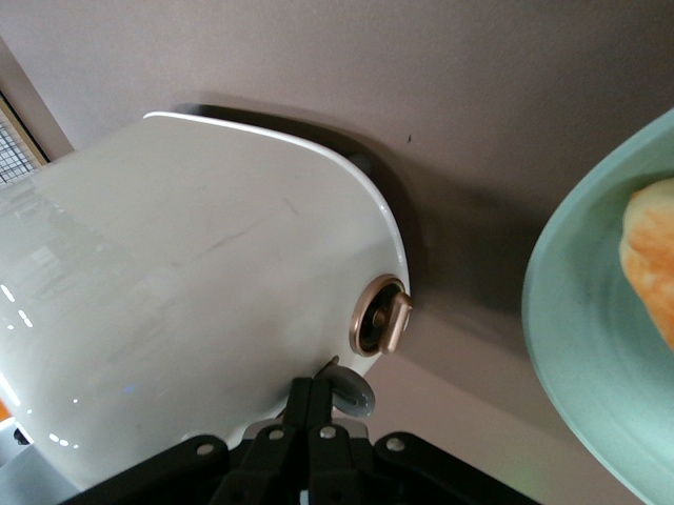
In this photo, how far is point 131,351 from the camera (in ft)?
0.408

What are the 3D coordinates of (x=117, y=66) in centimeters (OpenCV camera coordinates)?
(-18.3, -15.3, 32.8)

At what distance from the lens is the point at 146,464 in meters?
0.096

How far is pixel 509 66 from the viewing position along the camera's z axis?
129mm

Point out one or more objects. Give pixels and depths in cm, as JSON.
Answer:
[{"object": "brass-coloured round dial", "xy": [381, 319], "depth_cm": 18.8}]

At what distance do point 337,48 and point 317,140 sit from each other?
52 millimetres

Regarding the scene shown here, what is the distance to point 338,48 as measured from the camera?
0.171 metres

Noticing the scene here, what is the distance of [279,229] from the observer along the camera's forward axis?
0.515ft

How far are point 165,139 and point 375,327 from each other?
0.149 metres

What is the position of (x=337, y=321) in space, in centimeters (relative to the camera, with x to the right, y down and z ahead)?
(-0.2, 2.8, 16.9)

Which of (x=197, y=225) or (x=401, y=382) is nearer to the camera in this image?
(x=197, y=225)

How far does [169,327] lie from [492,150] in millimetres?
130

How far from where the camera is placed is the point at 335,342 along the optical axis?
17.1 centimetres

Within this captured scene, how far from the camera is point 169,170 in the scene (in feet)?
0.609

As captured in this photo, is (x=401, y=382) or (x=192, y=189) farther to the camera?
(x=401, y=382)

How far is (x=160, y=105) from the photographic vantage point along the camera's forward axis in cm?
31.6

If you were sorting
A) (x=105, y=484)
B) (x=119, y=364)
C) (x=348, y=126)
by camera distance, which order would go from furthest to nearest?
(x=348, y=126) > (x=119, y=364) > (x=105, y=484)

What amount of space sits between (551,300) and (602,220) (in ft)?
0.117
